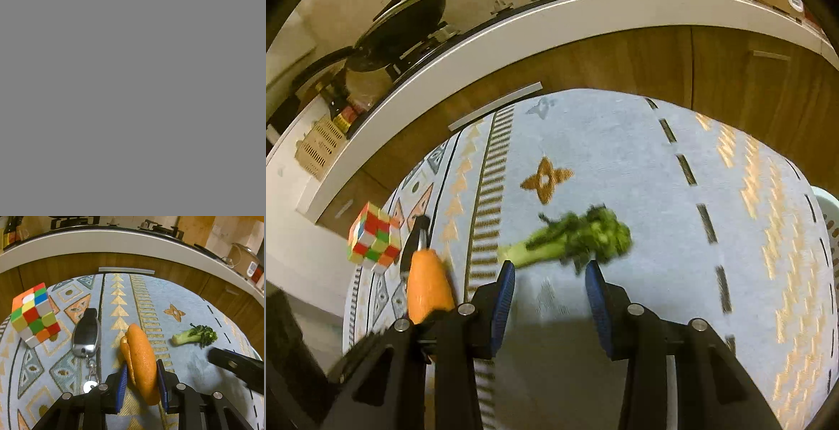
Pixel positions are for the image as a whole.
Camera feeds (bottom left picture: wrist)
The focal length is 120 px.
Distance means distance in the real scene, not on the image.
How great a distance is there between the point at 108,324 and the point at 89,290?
0.304 feet

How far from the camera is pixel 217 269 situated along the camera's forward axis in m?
0.312

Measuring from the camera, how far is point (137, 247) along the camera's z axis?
0.240 meters

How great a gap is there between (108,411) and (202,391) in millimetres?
120

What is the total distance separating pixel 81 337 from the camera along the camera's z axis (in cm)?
13.4

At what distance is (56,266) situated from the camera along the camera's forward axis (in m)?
0.227

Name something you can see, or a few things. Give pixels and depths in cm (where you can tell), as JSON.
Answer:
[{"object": "white counter", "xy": [122, 242], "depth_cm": 22.4}, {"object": "stalk", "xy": [194, 335], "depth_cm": 16.0}, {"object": "curled orange peel", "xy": [140, 353], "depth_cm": 10.6}, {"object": "patterned rug", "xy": [163, 291], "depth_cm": 24.9}, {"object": "key ring", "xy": [87, 333]}]

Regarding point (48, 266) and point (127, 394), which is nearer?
point (127, 394)

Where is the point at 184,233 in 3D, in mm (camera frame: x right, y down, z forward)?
(362, -675, 658)

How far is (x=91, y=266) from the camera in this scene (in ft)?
0.848

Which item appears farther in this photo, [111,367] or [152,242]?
[152,242]

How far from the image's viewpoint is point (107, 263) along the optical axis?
26.5 centimetres

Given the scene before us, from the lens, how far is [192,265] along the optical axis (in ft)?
0.969

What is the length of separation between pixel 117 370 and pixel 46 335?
0.105 m

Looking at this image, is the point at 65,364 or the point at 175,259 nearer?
the point at 65,364

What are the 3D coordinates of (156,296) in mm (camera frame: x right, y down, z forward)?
(48, -53, 233)

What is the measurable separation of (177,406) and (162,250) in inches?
11.98

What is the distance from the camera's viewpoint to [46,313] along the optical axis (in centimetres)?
11.8
